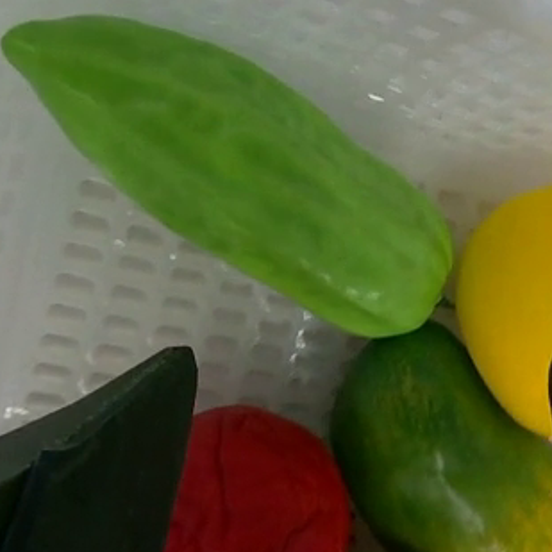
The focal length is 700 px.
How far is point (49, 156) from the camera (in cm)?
18.9
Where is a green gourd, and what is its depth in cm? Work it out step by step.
Position in the image: (204, 138)
Edges: (27, 23), (439, 297)
Size in the image = √((439 - 27)² + (297 - 23)²) = 495 px
Physical size ≈ 12.4 cm
Depth = focal length · physical size / size in the image = 700 · 12.4 / 495 = 17.5 cm
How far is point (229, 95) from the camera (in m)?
0.164
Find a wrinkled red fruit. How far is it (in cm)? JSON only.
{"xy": [259, 515], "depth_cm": 18.5}
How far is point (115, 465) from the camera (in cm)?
10.5
